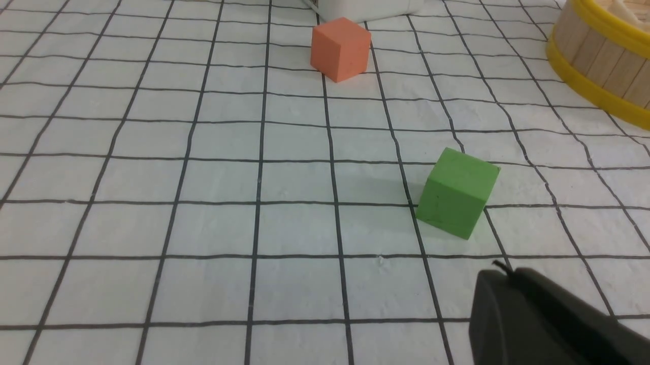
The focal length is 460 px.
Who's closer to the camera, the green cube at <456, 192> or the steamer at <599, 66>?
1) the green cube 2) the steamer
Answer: 1
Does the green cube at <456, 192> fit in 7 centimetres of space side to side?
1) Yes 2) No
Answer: 1
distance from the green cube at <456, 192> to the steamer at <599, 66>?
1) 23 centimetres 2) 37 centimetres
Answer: 1
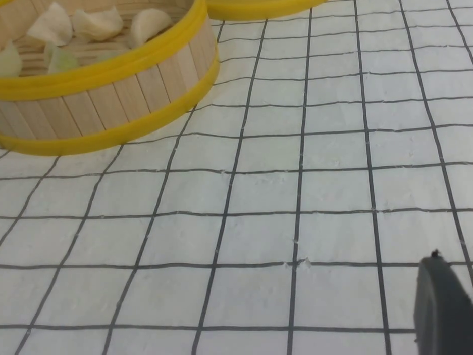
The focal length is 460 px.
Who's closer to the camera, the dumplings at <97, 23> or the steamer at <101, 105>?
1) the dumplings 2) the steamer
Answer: 2
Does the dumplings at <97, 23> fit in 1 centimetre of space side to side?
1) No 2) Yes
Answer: 1
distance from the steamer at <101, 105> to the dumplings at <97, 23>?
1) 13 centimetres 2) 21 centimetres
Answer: 1
